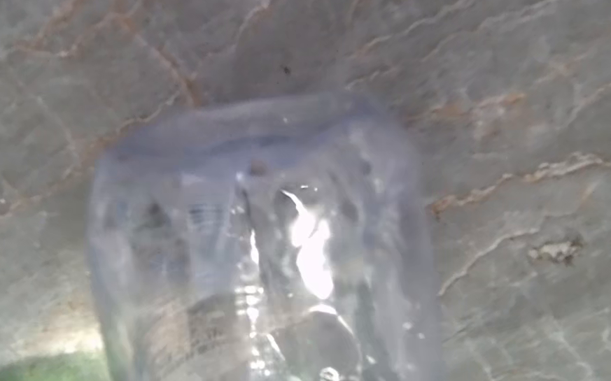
distant one of the surface at (399, 60), the surface at (498, 379) = surface at (498, 379)
camera range to the surface at (498, 19) (cm) = 9.6
depth of the surface at (453, 91) (cm) = 10.0
the surface at (453, 91) to the surface at (31, 8) dist (cm) = 8.6
the surface at (498, 19)–the surface at (498, 379) distance (cm) = 8.1
Euclidean distance the surface at (399, 60) to the surface at (354, 1) (cm) = 1.4
range to the surface at (122, 34) (cm) = 9.1
